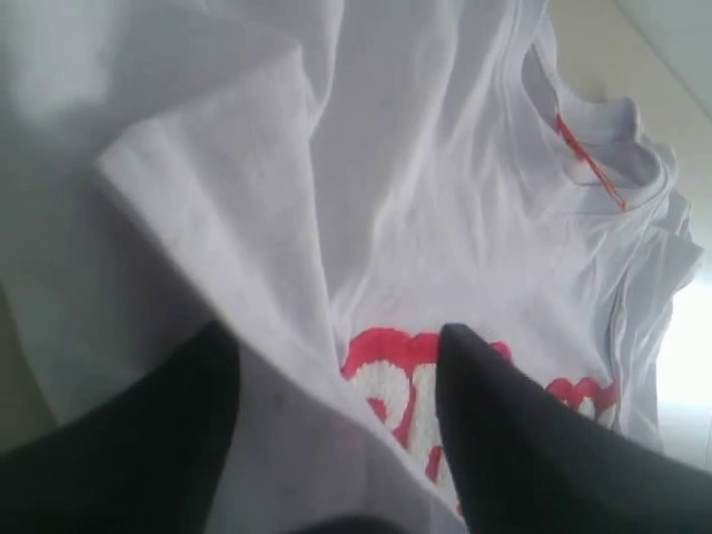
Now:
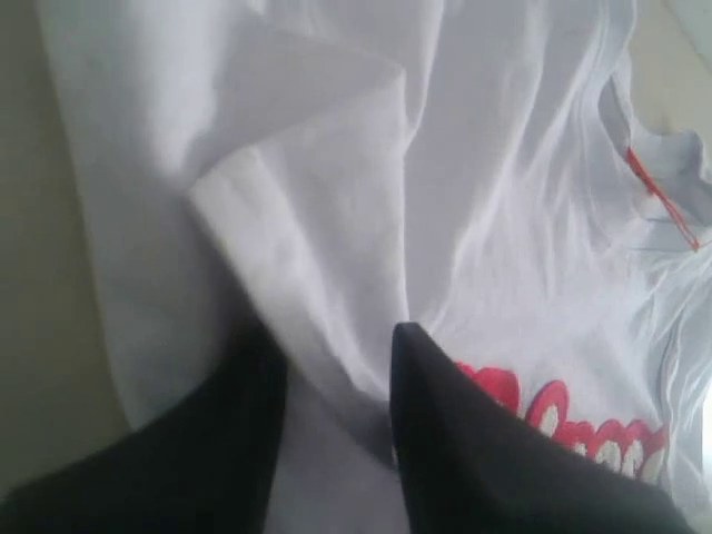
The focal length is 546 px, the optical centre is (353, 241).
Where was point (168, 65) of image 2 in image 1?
[47, 48]
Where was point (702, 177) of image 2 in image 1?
[638, 142]
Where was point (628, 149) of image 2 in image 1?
[557, 118]
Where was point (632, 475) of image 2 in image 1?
hidden
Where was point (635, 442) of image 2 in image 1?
[586, 399]
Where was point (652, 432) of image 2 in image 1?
[603, 389]
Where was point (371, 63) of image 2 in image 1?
[269, 40]
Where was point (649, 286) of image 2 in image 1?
[589, 249]
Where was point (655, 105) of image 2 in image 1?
[588, 73]
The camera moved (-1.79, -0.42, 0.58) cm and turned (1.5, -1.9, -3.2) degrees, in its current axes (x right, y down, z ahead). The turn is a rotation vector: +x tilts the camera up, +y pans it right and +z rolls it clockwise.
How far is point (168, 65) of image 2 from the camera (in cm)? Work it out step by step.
Same point in image 1: (47, 48)
Lens distortion: small
Without the rotation = (47, 48) rotated by (-1.5, 1.9, 3.2) degrees = (83, 51)
Parallax in x = 83 - 168 = -85 px
Pixels from centre = 83 - 353 = -270 px
Depth = (focal length × move right - pixels from centre × move ahead) / parallax = (546 × (-1.79) - (-270) × 0.58) / (-85) = (-977.34 - (-156.6)) / (-85) = -820.74 / (-85) = 9.7 cm
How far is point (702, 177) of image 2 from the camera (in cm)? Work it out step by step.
Same point in image 1: (638, 142)
Lens distortion: small
Without the rotation = (638, 142) rotated by (-1.5, 1.9, 3.2) degrees = (665, 172)
Parallax in x = 665 - 702 = -37 px
Pixels from centre = 665 - 353 = 312 px
Depth = (focal length × move right - pixels from centre × move ahead) / parallax = (546 × (-1.79) - 312 × 0.58) / (-37) = (-977.34 - 180.96) / (-37) = -1158.3 / (-37) = 31.3 cm
